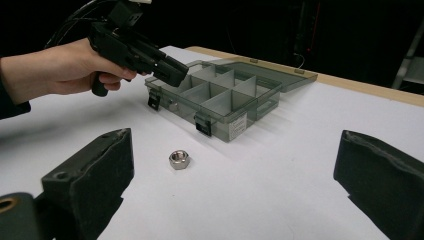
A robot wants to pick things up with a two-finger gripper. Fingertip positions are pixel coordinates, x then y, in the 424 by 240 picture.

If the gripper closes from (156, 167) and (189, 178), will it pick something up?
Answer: No

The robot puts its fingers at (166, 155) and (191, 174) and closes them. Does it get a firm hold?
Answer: Yes

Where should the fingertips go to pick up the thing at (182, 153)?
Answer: [[161, 167], [198, 158]]

